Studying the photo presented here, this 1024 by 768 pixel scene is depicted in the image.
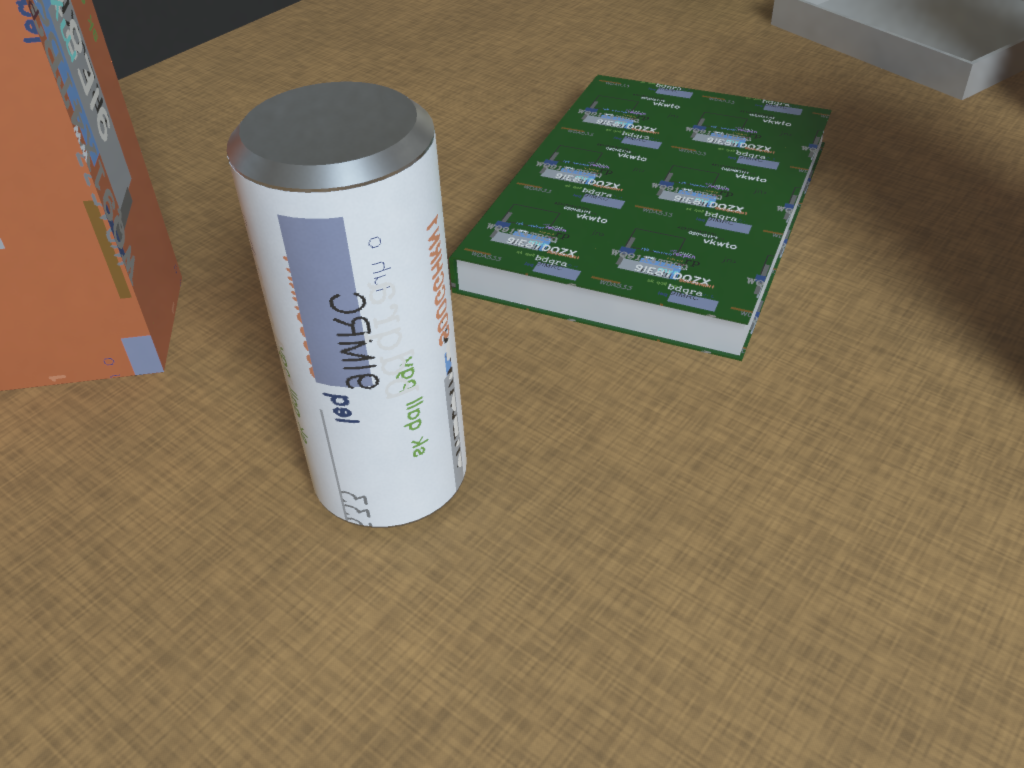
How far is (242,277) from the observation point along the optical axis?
0.425 metres

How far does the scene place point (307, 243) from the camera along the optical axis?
0.238m

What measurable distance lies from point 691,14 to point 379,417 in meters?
0.454

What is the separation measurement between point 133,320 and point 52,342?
3.2cm

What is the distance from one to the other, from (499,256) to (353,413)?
14.1 cm

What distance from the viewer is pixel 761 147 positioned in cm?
45.6

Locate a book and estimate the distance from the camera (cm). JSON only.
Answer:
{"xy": [650, 214], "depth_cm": 41.7}

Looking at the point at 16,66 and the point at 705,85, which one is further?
the point at 705,85

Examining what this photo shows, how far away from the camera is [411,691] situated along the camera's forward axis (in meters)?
0.273

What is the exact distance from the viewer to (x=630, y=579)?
11.77 inches

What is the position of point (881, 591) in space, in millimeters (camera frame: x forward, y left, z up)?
(293, -113, -63)

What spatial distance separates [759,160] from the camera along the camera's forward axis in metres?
0.448

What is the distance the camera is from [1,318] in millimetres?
352

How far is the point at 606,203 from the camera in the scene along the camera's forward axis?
425 millimetres

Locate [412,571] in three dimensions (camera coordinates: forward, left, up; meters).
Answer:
(0.304, 0.031, -0.059)

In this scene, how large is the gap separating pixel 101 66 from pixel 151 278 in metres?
0.079

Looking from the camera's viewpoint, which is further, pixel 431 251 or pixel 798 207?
pixel 798 207
